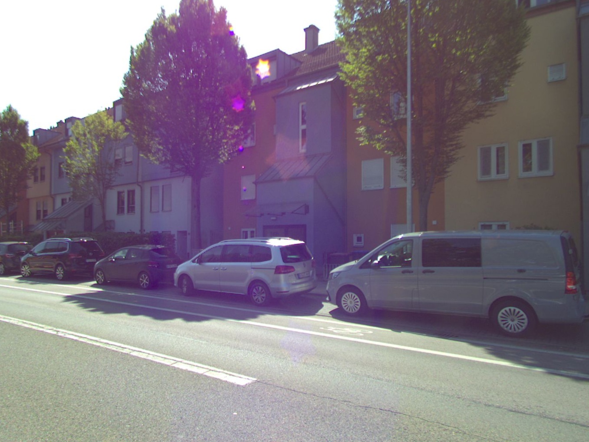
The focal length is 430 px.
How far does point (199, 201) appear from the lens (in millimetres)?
19977

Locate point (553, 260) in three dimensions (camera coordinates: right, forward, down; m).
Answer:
(4.45, 8.09, 0.68)

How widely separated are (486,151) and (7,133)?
30130mm

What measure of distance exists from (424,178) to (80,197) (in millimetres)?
17878

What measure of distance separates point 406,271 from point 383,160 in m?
9.85

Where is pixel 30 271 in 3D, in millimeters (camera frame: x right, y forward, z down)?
(-11683, 17918, 2158)

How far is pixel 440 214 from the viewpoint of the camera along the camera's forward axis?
17132 millimetres

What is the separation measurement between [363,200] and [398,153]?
4.35 metres

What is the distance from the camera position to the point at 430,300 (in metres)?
9.15

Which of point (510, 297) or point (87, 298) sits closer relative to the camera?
point (510, 297)

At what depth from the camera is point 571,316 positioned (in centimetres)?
798

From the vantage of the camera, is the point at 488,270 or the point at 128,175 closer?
the point at 488,270

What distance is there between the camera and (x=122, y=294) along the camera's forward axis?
1347 centimetres

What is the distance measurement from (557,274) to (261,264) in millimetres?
6295

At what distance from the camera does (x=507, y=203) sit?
16.0m

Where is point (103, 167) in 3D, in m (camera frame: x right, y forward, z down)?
(-10.66, 23.22, -2.90)

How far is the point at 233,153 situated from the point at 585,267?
46.8 feet

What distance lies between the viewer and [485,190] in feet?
53.7

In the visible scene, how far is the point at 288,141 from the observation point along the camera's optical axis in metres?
19.7

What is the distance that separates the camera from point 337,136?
1883cm

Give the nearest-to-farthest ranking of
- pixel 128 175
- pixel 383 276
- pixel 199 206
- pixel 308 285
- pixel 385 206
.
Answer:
pixel 383 276 → pixel 308 285 → pixel 385 206 → pixel 199 206 → pixel 128 175

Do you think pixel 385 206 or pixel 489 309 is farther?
pixel 385 206

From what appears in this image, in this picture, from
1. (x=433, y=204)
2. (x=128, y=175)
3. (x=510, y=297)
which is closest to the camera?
(x=510, y=297)
